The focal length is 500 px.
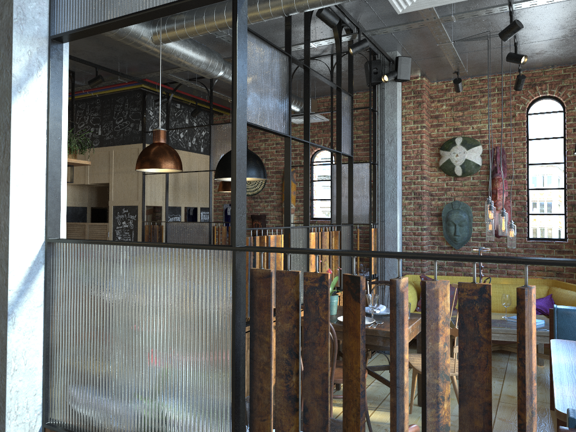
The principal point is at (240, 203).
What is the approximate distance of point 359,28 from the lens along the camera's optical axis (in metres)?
4.34

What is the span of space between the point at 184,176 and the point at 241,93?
6.59 metres

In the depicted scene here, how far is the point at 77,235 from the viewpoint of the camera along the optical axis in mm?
7644

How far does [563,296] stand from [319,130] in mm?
3795

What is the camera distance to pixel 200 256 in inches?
51.4

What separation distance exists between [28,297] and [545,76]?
6.50 metres

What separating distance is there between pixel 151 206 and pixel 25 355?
5.63 m

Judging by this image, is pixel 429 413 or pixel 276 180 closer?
pixel 429 413

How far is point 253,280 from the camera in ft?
4.03

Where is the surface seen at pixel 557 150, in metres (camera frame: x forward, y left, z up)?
(6.03, -3.85, 0.64)

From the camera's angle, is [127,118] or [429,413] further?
[127,118]

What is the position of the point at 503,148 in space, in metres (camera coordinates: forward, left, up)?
(6.16, -3.26, 0.68)

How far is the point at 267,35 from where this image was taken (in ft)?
16.3

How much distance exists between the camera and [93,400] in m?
1.50

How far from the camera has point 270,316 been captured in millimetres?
1200

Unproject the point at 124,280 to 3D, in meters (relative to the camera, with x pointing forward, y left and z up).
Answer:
(1.45, 0.34, -0.23)

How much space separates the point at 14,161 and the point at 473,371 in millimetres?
1358

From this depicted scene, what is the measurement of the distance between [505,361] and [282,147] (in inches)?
167

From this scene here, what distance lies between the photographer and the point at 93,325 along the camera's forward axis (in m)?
1.51

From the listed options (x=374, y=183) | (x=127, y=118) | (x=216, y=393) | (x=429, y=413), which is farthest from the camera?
(x=127, y=118)

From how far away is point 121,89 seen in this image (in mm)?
6736

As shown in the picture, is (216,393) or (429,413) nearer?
(429,413)

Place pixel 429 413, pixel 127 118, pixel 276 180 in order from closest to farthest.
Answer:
pixel 429 413 → pixel 127 118 → pixel 276 180
